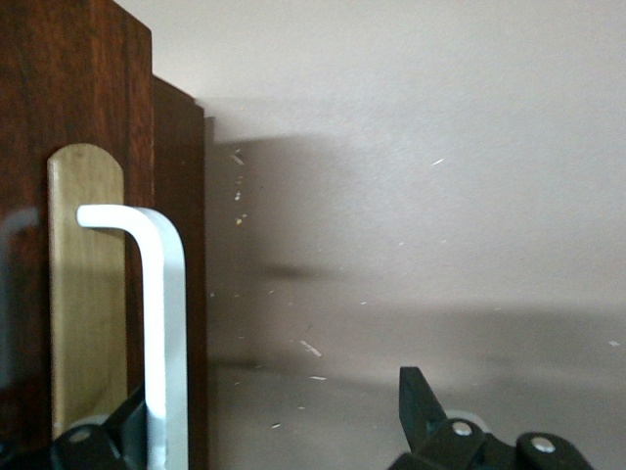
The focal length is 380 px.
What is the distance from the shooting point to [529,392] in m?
0.223

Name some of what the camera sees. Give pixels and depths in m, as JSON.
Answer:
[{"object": "white bar handle", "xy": [163, 322], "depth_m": 0.115}]

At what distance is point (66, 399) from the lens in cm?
12.5

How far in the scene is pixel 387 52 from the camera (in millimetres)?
240

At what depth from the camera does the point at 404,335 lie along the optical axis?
243 millimetres

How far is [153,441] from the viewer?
0.376 ft

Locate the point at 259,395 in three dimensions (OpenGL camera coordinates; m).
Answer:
(-0.041, -0.113, -0.275)

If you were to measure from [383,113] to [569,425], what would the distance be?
0.216 meters

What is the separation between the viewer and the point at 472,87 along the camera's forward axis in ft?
0.741

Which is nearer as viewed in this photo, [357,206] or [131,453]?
[131,453]

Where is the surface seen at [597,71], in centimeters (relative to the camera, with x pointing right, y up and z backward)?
(15.5, 9.2, -20.7)

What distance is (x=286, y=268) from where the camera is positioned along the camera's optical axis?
26.5cm

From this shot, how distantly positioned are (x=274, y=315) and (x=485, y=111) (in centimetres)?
19.0

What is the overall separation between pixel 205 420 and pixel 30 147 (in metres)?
0.232

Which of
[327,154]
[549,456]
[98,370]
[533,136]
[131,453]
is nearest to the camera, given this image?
[549,456]

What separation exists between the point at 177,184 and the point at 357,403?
189mm

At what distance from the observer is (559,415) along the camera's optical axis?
219 mm

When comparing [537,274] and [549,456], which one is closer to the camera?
[549,456]
